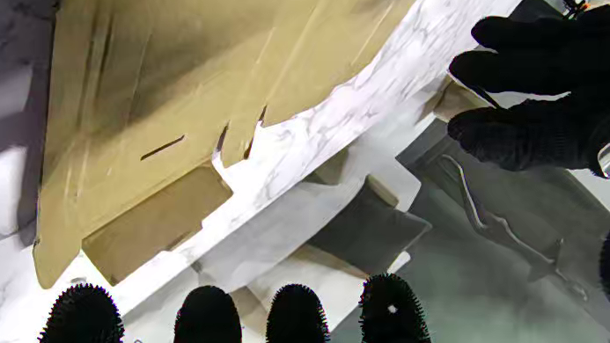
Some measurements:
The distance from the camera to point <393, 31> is 0.378 metres.
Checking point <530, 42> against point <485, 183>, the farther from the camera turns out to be point <485, 183>.
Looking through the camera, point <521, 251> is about 1.005 metres away.
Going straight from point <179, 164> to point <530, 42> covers 0.213 metres.
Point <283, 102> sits 0.317 metres from the camera.
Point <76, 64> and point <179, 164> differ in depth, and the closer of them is point <76, 64>.
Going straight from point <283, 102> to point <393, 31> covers 0.121 metres.
